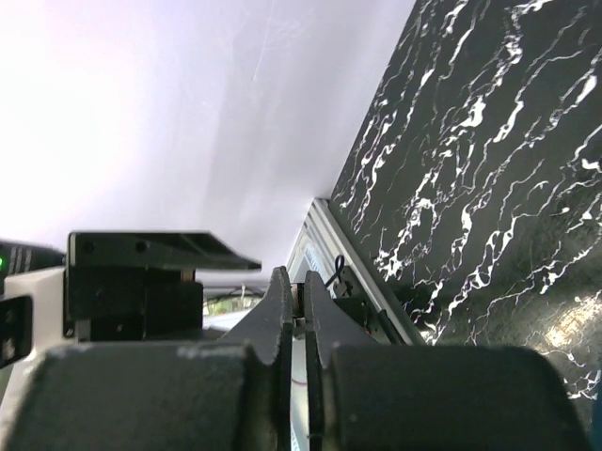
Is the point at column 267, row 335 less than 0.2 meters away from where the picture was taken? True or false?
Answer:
True.
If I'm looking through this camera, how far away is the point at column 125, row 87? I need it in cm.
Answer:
60.0 centimeters.
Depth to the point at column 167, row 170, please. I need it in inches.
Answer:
28.3 inches.
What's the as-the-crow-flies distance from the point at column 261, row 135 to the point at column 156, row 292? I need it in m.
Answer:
0.505 meters.
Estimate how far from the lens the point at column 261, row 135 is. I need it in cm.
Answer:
72.7 centimeters.
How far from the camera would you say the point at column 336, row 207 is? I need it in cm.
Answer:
78.4 centimeters.
